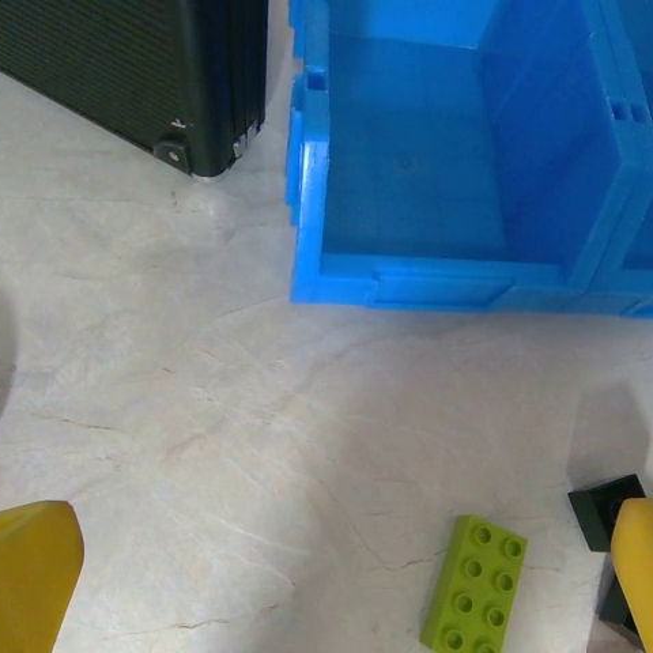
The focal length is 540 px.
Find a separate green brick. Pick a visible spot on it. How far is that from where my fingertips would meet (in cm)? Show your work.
Where the fingertips would meet: at (346, 530), depth ≈ 9.3 cm
Separate green brick: at (472, 582), depth ≈ 25.1 cm
Forward = object depth - fingertip depth = 25.1 - 9.3 = 15.8 cm
Right of the fingertips ≈ 6.1 cm
Down from the fingertips ≈ 8.5 cm
Straight-line distance = √(forward² + right² + down²) = √(15.8² + 6.1² + 8.5²) = 18.9 cm
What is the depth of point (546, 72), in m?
0.300
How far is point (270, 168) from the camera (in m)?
0.338
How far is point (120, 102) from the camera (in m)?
0.277
